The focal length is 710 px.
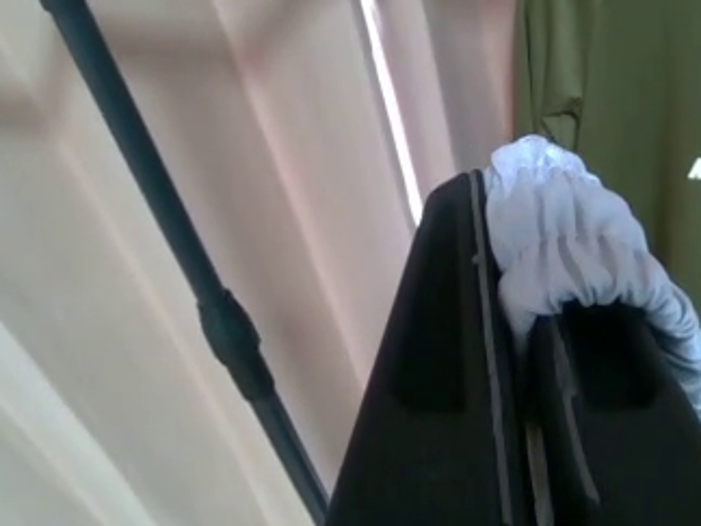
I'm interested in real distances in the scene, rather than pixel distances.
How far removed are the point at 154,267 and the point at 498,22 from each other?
43.7 cm

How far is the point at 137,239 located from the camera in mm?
755

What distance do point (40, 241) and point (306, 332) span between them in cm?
29.5

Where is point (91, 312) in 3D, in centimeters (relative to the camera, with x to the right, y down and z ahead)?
(-27.7, 5.3, 80.3)

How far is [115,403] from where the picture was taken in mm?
892

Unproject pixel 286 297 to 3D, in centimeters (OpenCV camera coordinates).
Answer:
(-7.0, 3.8, 81.0)

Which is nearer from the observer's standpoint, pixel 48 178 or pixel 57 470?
pixel 48 178

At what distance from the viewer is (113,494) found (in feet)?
3.222

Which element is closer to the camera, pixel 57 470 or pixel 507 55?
pixel 507 55

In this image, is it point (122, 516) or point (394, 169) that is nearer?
point (394, 169)

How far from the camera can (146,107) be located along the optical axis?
2.163ft

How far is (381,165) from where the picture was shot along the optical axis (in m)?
0.725

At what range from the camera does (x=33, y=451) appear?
0.918 metres

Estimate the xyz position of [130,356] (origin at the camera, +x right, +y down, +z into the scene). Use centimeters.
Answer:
(-25.0, 10.6, 85.1)

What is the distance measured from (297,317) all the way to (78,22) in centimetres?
48.7

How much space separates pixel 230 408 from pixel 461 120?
0.479 m

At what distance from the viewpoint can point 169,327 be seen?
83.1 cm

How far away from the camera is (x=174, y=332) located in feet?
2.741

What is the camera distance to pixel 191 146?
27.09 inches

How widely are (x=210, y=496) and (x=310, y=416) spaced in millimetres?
206

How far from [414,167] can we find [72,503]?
2.126 feet
